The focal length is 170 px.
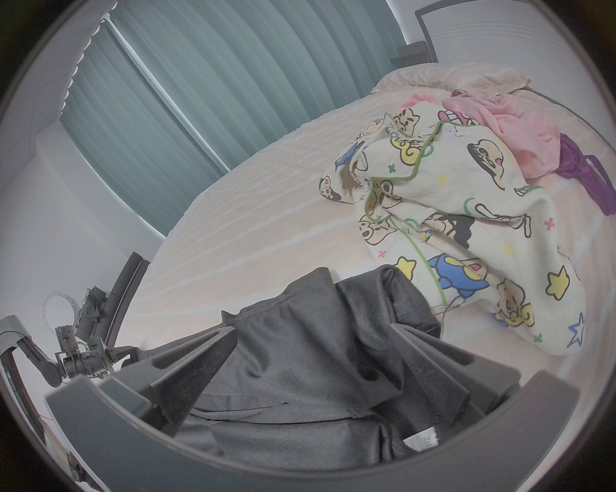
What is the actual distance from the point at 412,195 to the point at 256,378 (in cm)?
21.1

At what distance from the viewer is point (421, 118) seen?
0.421 ft

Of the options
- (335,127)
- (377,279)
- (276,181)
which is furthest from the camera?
(335,127)

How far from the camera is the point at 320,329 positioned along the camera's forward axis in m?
0.114

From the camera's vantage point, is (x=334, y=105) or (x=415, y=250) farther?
(x=334, y=105)

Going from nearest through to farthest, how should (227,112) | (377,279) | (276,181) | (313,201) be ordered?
(377,279), (313,201), (276,181), (227,112)

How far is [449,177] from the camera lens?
93 millimetres

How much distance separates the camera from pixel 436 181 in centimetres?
10.1

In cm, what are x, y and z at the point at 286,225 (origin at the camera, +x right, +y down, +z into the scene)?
(-3.5, -3.4, 27.0)

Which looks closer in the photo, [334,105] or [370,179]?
[370,179]

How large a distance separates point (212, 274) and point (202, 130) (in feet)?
4.783

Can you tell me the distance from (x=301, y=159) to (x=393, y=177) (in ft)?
1.227

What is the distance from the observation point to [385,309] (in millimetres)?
104

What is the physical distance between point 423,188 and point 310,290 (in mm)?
128

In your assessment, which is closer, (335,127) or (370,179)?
(370,179)

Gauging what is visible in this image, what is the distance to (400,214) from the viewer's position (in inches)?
5.76

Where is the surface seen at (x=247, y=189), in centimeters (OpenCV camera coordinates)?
(-20.3, -19.0, 52.4)

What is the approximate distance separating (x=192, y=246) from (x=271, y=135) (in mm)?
1147

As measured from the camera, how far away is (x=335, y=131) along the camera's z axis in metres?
0.471

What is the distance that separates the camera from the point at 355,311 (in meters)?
0.124

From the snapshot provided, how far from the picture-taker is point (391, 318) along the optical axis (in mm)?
101

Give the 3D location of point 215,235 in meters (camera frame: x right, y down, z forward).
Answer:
(-0.251, -0.028, 0.415)

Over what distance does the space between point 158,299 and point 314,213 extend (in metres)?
0.532
